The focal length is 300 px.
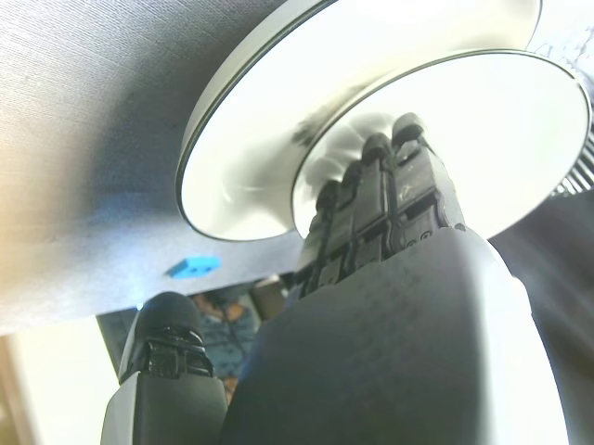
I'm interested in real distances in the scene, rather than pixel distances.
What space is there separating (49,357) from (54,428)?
100 mm

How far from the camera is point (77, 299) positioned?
22.8 centimetres

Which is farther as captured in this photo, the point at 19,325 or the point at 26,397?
the point at 26,397

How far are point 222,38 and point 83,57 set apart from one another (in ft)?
0.13

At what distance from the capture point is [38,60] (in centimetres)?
7.9

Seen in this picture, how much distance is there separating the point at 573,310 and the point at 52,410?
1.08 m

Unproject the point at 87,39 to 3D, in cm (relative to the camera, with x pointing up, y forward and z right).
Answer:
(5.3, 8.0, -6.2)

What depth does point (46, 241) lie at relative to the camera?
14.8cm

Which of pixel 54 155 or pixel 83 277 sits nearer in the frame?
pixel 54 155

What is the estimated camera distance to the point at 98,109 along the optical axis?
0.329 feet

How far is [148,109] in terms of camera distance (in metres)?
0.11

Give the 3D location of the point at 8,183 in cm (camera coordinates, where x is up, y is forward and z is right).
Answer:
(1.9, 10.7, -11.1)

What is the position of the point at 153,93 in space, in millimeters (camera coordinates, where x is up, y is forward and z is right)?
(50, 106, -57)

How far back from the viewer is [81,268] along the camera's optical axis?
18.9cm

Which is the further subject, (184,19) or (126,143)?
(126,143)

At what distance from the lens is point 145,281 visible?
10.36 inches

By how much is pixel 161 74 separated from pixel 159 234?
0.402 ft

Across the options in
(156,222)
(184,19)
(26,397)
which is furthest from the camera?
(26,397)

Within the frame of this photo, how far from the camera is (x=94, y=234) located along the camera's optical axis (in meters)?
0.16

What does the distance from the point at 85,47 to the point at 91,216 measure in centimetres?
9.2

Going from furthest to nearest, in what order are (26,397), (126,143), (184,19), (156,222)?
(26,397), (156,222), (126,143), (184,19)

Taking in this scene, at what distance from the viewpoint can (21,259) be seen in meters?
0.15

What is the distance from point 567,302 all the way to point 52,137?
100.3 centimetres
